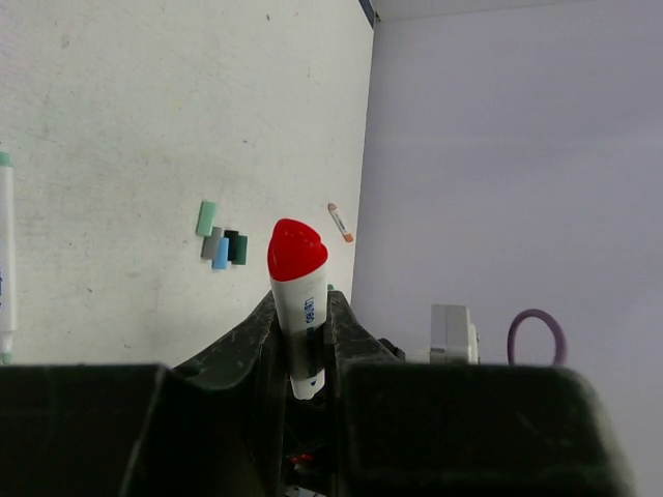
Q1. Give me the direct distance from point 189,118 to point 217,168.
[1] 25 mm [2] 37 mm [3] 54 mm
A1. 3

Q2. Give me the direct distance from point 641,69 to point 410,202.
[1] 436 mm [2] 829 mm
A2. 1

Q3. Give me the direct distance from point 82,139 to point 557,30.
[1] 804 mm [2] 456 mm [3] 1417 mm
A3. 1

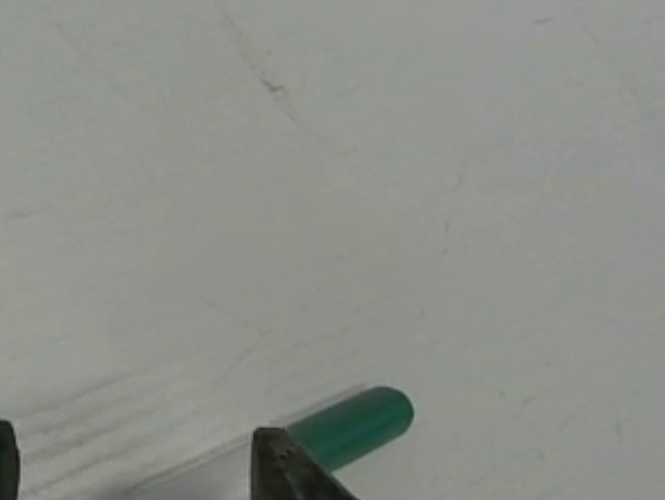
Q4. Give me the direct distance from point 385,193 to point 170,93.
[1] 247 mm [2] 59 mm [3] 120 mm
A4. 2

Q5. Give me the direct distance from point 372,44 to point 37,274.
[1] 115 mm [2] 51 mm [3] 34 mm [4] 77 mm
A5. 1

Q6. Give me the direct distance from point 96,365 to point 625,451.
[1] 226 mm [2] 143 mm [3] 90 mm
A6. 2

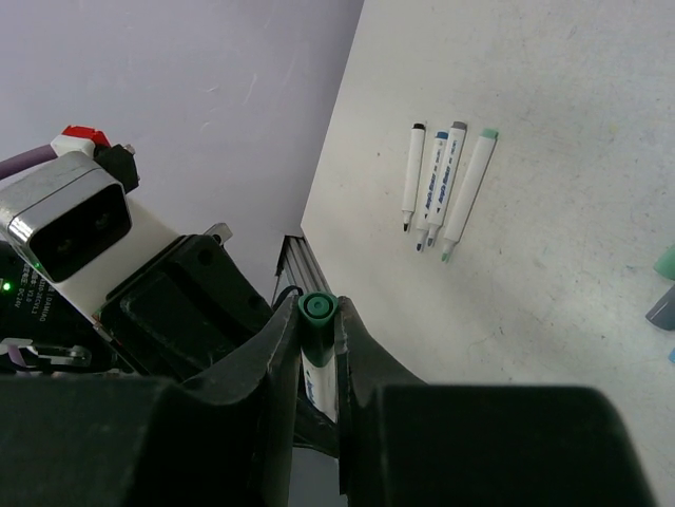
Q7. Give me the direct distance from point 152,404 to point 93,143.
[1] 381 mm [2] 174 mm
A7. 2

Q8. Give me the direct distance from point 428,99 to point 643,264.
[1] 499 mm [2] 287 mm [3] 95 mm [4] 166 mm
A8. 2

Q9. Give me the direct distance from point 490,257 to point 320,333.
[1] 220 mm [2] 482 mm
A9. 1

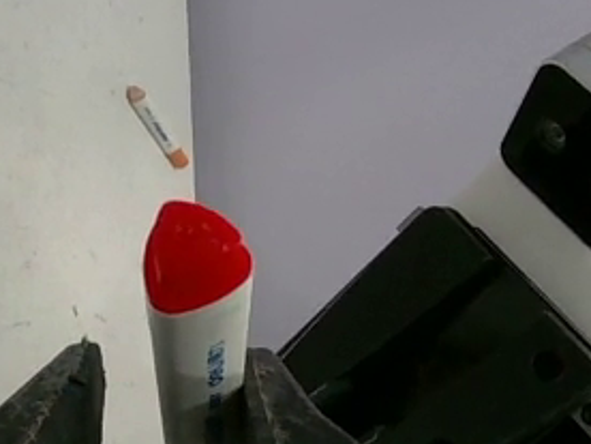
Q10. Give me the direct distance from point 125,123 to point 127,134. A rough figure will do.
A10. 9 mm

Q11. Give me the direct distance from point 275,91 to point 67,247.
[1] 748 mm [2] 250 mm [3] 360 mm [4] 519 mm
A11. 3

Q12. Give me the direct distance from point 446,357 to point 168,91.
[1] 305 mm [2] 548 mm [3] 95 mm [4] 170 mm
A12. 2

